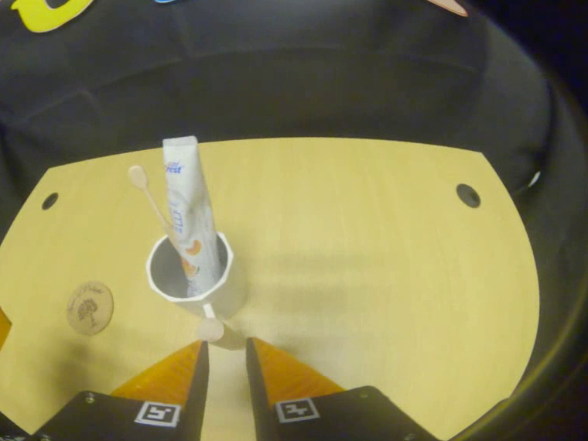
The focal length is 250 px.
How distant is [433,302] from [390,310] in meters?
0.06

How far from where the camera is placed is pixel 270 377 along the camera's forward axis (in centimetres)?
9.5

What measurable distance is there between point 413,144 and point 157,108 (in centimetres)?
53.4

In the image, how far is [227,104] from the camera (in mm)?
452

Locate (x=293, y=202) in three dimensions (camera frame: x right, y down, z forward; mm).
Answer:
(0, -29, 353)

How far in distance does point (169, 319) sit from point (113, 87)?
573 millimetres

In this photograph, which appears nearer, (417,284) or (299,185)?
(417,284)

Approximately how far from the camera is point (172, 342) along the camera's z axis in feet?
0.72

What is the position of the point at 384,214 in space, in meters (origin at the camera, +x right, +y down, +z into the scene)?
(0.125, -0.011, 0.334)

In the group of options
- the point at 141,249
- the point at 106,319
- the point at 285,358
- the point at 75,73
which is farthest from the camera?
the point at 75,73

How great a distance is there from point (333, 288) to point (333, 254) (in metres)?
0.05

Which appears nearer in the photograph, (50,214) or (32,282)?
(32,282)

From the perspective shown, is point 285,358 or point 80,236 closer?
point 285,358

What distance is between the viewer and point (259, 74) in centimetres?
39.7

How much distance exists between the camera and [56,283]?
24.3cm

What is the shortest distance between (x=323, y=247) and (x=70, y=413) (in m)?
0.29

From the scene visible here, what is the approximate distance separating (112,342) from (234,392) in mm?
162

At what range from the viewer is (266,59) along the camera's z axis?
1.214 ft

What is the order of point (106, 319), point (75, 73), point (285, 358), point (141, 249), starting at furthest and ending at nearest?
point (75, 73) > point (141, 249) > point (106, 319) > point (285, 358)

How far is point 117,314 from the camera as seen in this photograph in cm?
23.4

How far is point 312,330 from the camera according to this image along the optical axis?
0.24 meters

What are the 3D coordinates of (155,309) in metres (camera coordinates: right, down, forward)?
(-0.153, 0.115, 0.243)

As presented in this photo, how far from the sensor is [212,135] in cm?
51.0
